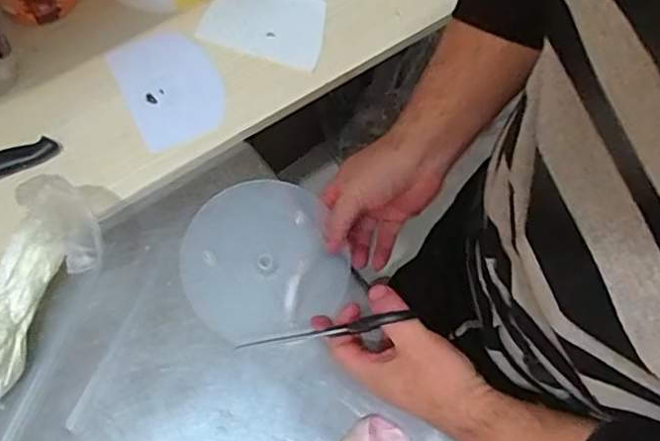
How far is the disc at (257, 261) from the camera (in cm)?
52.3
